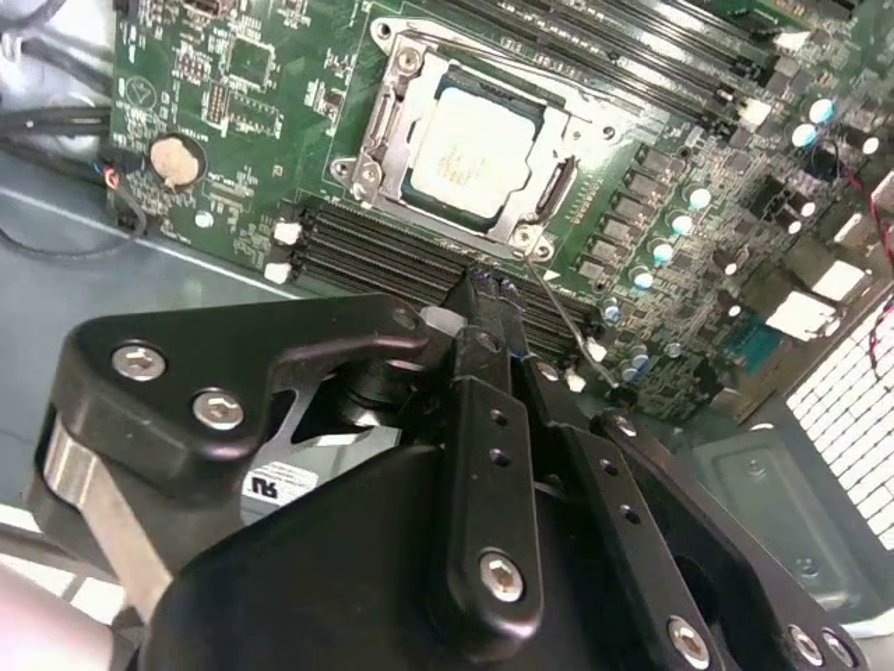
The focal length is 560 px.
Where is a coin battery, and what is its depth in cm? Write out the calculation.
Location: (173, 158)
Endpoints: (156, 174), (196, 143)
Size in the image = √((196 - 156)² + (174 - 143)²) = 51 px
Physical size ≈ 2.2 cm
Distance = focal length · physical size / size in the image = 560 · 2.2 / 51 = 24.2 cm
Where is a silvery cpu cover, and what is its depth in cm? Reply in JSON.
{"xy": [380, 129], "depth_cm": 21.7}
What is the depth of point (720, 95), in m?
0.202
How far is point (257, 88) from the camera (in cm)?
21.8
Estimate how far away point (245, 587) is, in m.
0.054
